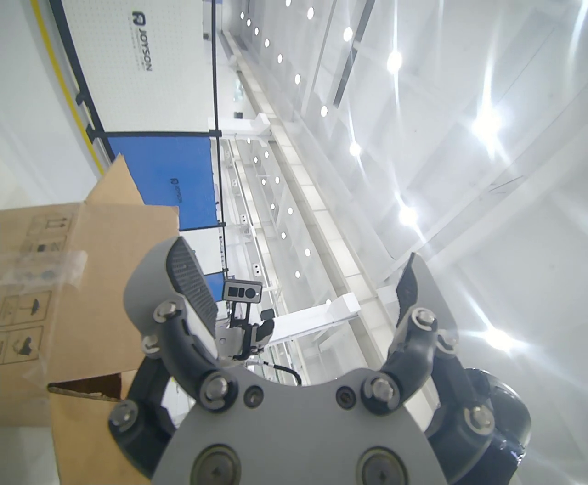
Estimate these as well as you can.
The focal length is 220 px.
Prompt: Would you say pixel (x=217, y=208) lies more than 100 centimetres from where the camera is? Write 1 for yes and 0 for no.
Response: 1

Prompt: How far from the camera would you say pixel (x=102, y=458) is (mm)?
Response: 206

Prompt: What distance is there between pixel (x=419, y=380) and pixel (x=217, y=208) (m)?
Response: 3.304

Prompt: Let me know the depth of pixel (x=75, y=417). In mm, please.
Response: 193

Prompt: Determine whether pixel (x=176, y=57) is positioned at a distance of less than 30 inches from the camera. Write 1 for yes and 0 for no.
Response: 0

